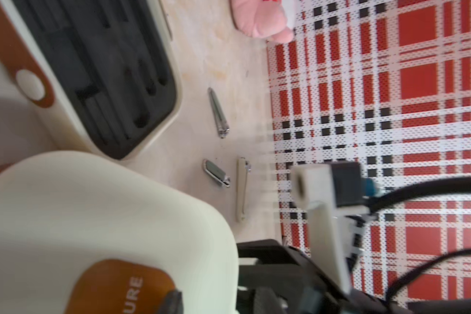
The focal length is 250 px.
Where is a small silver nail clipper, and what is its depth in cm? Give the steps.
Location: (222, 125)
Edges: (213, 90), (225, 136)
Size in the image = √((225 - 213)² + (136 - 90)²) = 48 px
Actual size ≈ 5.3 cm
Distance = focal length · actual size / size in the image = 250 · 5.3 / 48 = 27.6 cm
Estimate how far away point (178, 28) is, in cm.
22.6
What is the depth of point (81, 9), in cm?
11.9
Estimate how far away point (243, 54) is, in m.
0.417
